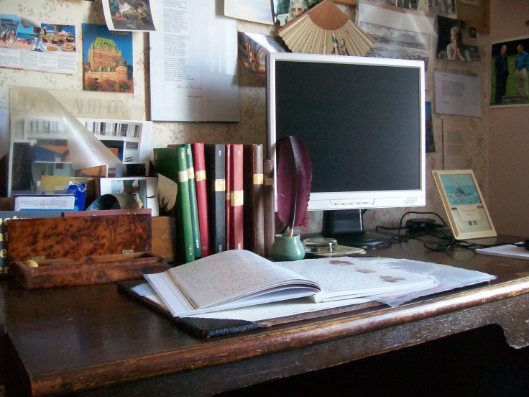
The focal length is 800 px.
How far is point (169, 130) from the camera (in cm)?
182.4
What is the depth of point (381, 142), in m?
1.904
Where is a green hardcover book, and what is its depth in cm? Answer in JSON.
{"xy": [185, 208], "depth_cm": 162.0}
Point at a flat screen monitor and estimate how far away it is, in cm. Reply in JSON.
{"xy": [351, 129], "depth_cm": 186.6}
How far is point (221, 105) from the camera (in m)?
1.891
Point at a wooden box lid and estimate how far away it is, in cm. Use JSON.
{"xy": [77, 237], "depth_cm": 148.8}
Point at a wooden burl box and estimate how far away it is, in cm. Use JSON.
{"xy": [81, 250], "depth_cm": 149.1}
